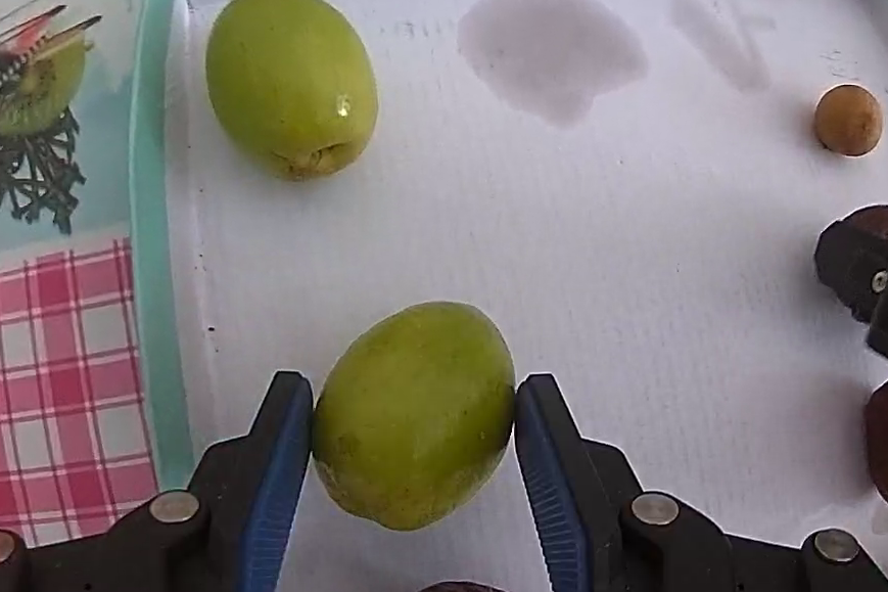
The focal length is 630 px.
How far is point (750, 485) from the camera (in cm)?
14.5
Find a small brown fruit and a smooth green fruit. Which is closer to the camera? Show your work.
Small brown fruit: at (846, 115), depth ≈ 16.8 cm
Smooth green fruit: at (290, 73), depth ≈ 13.0 cm
Compare the depths: 13.0 < 16.8
Answer: smooth green fruit
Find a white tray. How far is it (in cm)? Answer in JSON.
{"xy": [637, 247], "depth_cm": 16.3}
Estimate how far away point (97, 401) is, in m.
0.137
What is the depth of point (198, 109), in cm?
16.1
